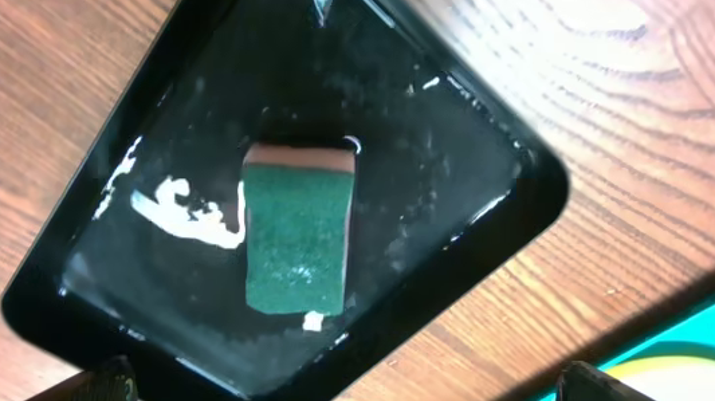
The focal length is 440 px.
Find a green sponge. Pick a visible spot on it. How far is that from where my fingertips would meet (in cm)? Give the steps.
Where the fingertips would meet: at (342, 381), depth ≈ 9.5 cm
Green sponge: at (298, 234), depth ≈ 22.4 cm
Forward = object depth - fingertip depth = 22.4 - 9.5 = 12.9 cm
Right of the fingertips ≈ -2.4 cm
Down from the fingertips ≈ -3.0 cm
Straight-line distance = √(forward² + right² + down²) = √(12.9² + (-2.4)² + (-3.0)²) = 13.5 cm
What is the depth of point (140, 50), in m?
0.214
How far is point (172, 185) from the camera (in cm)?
24.4
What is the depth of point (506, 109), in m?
0.222
